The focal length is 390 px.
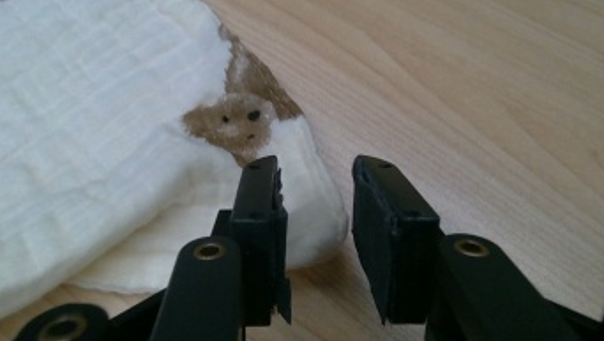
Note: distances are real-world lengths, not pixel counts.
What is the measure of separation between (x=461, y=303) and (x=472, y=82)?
115mm

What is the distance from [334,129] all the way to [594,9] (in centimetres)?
12.6

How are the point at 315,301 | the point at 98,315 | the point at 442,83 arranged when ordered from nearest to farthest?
the point at 98,315 → the point at 315,301 → the point at 442,83

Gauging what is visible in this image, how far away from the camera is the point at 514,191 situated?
0.134m

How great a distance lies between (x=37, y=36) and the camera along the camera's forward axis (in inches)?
6.44

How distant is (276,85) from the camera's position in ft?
0.473

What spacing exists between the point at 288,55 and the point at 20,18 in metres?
0.127

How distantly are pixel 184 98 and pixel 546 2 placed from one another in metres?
0.160

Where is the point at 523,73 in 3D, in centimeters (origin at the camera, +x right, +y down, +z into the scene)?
(8.7, -3.8, 15.4)

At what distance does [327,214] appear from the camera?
109mm

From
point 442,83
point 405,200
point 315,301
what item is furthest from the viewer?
point 442,83

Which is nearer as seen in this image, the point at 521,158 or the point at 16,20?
the point at 521,158

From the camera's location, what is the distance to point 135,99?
0.149 m

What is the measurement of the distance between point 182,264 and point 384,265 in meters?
0.039

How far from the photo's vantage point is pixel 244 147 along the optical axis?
12.7 cm

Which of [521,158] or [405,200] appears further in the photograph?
[521,158]

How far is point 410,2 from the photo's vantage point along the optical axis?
16.9 centimetres

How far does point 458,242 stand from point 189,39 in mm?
137

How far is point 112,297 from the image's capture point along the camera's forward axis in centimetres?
10.3

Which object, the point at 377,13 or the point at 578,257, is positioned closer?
the point at 578,257

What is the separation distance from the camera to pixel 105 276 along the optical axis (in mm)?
115

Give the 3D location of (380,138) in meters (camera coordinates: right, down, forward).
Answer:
(0.029, -0.012, 0.142)

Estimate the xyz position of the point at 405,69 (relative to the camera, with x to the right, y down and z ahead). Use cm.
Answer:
(4.1, -4.0, 15.5)
